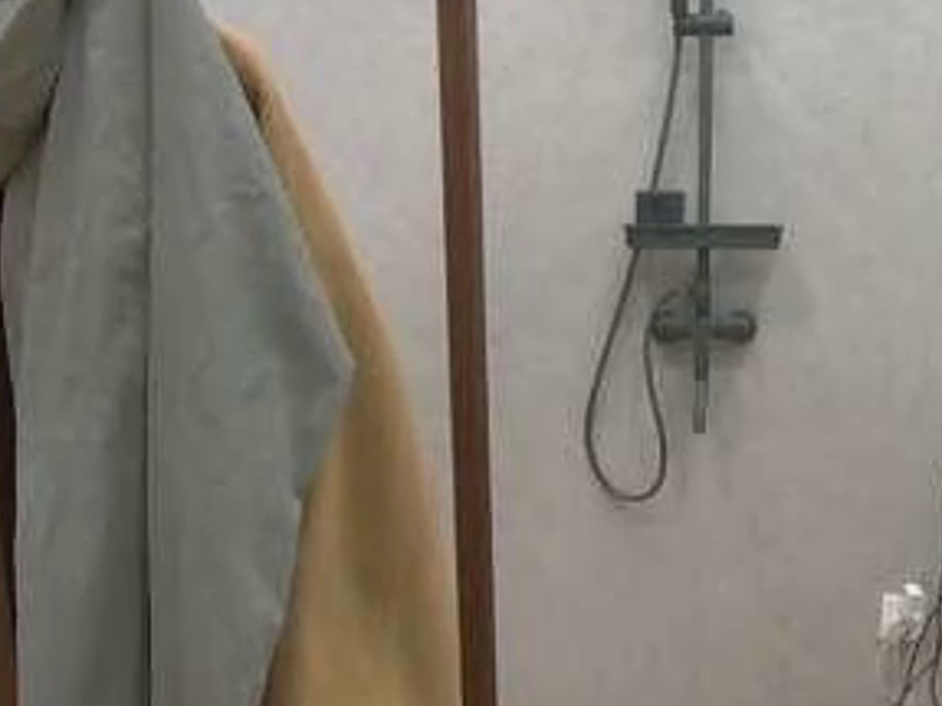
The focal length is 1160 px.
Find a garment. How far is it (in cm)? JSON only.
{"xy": [175, 349], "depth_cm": 61.1}
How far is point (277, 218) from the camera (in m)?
0.62
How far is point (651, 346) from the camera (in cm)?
197.0
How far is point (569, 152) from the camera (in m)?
1.92
